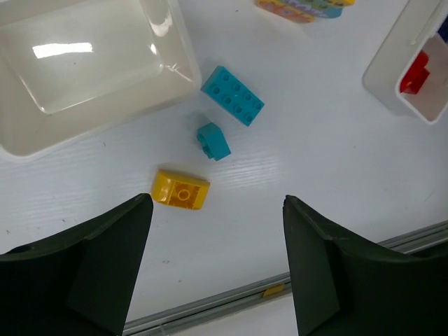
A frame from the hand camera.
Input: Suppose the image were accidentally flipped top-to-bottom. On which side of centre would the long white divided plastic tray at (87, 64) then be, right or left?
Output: left
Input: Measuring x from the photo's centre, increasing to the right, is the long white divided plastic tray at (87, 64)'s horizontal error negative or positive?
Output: negative
